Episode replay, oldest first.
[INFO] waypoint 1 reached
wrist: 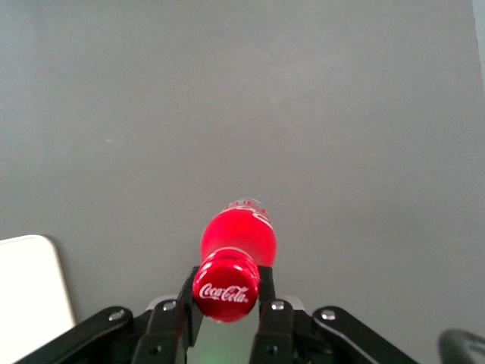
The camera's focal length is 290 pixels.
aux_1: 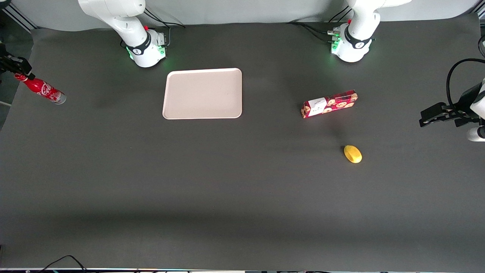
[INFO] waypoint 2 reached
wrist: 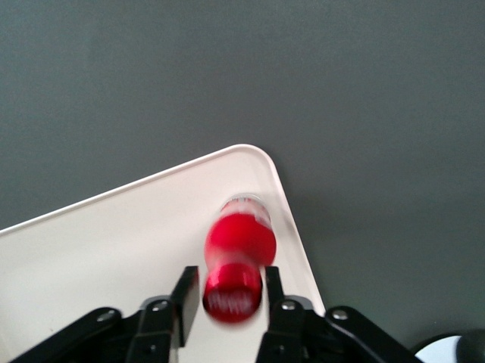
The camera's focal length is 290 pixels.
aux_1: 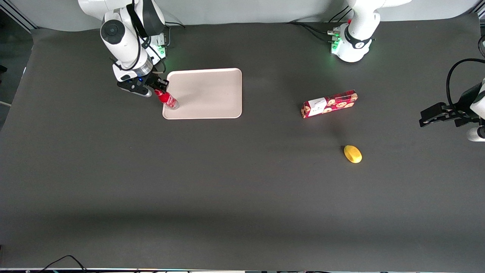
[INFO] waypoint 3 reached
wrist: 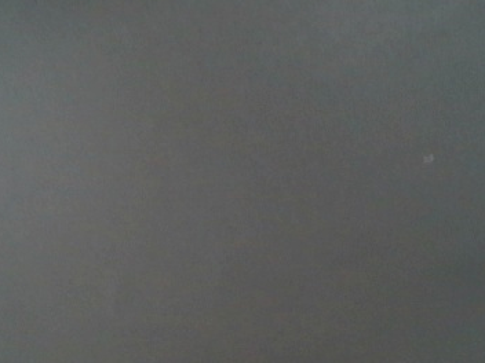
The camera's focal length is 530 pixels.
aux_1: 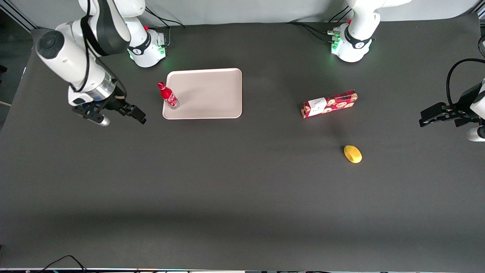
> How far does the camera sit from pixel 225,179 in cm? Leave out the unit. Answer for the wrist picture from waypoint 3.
41.7
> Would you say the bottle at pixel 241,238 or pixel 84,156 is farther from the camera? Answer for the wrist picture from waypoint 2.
pixel 84,156
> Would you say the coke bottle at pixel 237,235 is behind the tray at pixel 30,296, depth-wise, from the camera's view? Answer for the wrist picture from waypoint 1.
no
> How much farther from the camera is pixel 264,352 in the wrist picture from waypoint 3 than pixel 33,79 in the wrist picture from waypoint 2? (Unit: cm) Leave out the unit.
12.5
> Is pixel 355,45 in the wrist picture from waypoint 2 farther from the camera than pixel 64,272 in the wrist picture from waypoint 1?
no
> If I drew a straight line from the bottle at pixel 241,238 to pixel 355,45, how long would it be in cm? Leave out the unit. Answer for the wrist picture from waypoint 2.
23.4
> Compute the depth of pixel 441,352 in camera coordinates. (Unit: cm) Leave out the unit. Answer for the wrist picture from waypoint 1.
54.4
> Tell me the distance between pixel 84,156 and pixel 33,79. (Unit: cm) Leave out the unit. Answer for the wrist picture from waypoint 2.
9.1
